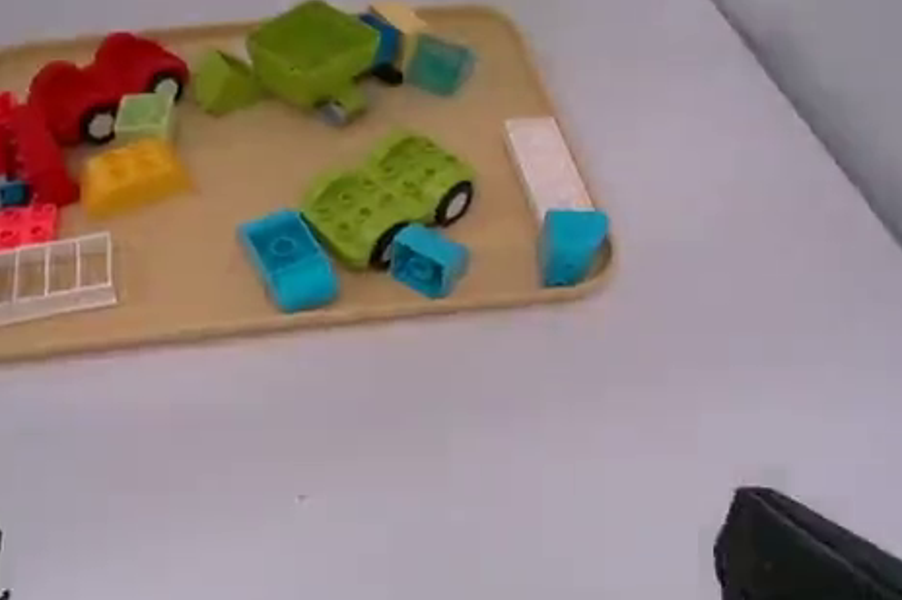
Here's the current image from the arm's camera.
(1) Identify whether the bin at x=313, y=53 is left or right of the gripper in the image. Reply in plain English.
Solution: Hmm, left.
